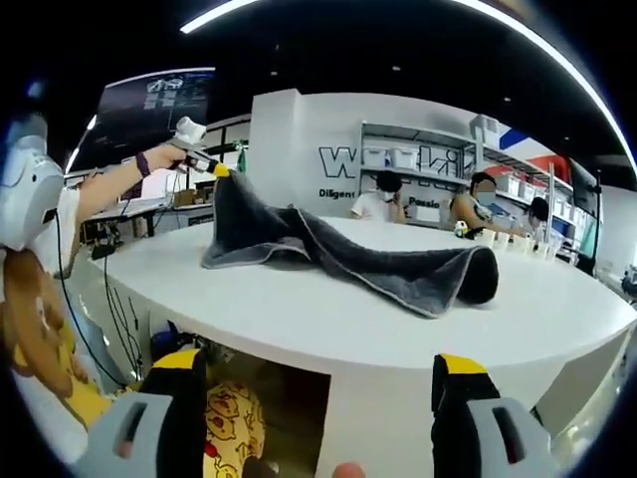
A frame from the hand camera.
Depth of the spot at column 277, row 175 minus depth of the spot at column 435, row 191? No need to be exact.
0.4 m, approximately.
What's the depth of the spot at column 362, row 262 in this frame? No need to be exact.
0.4 m.
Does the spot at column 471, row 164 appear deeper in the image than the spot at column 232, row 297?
Yes
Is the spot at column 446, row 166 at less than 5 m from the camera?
Yes
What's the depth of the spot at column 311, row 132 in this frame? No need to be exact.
2.8 m, roughly.
